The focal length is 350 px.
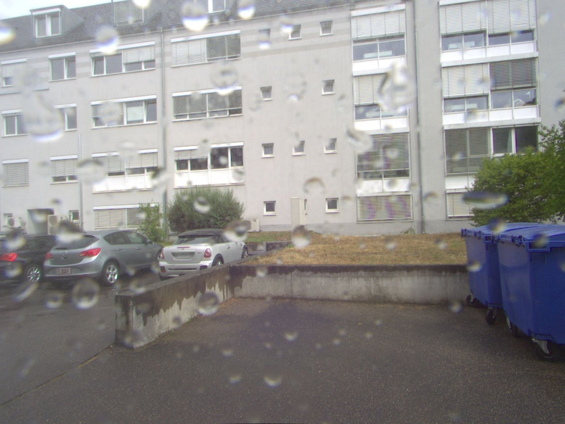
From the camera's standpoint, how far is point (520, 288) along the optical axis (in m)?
3.96

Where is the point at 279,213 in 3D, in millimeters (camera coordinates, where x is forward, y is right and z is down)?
(19005, -186, 111)

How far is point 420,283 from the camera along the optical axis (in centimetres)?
611

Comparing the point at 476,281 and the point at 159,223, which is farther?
the point at 159,223

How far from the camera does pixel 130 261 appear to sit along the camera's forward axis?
10.0m

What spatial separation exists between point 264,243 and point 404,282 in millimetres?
7852

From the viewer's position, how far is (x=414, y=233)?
16575 mm

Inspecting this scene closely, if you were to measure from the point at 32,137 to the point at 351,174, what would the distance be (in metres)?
19.7

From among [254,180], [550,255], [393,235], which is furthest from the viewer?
[254,180]

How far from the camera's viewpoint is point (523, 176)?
12670mm

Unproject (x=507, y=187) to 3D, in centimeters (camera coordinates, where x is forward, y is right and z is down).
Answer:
(1403, 873, -91)

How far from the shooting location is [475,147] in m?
19.6

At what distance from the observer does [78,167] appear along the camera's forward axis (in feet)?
67.9

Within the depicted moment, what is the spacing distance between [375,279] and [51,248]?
823cm

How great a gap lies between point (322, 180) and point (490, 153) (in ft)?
27.2

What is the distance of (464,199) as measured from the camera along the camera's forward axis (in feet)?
49.2

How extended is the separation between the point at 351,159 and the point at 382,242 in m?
6.49

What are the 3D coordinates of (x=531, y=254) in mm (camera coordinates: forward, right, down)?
(3685, 2542, 424)

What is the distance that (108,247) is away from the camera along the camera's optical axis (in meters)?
9.24

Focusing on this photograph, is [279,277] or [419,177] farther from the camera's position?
[419,177]

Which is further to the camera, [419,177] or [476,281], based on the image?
[419,177]

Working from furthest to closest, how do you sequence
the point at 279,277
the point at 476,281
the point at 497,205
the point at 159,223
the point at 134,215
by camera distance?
the point at 134,215
the point at 159,223
the point at 497,205
the point at 279,277
the point at 476,281

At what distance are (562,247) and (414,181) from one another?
15321 millimetres
